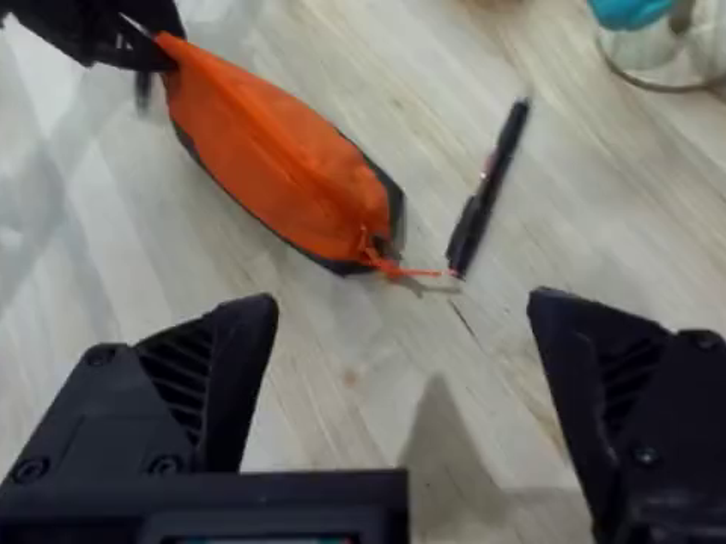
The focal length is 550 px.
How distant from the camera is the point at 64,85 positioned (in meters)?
0.570

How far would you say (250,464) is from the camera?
0.381 m

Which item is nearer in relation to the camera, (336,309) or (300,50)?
(336,309)

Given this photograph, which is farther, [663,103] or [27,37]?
[27,37]

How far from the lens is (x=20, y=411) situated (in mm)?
468

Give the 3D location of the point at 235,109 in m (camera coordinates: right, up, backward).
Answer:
(-0.080, 0.102, -0.352)

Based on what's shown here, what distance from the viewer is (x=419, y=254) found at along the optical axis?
379 mm

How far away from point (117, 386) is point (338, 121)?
337 millimetres

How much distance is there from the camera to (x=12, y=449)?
0.460 metres

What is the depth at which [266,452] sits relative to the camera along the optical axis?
37.8 cm

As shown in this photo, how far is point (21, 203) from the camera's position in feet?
1.774

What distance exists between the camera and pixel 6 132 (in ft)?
1.904

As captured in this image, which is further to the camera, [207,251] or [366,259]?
[207,251]

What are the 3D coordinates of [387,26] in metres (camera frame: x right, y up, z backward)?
(0.021, 0.200, -0.447)

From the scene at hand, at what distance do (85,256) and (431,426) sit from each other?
33.6 centimetres

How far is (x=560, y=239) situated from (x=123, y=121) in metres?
0.407

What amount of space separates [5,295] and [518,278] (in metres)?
0.448

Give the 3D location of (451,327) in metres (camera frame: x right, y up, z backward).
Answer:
(0.058, -0.036, -0.356)

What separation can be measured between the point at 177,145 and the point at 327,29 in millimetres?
163

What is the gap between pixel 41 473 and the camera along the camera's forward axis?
0.368 ft

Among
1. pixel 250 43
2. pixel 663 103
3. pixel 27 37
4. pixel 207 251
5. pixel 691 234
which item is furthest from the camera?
pixel 27 37

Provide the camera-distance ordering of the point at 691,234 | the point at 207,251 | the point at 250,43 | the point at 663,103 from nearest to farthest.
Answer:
the point at 691,234 → the point at 663,103 → the point at 207,251 → the point at 250,43

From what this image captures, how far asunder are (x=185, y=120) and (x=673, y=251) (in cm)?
35.2
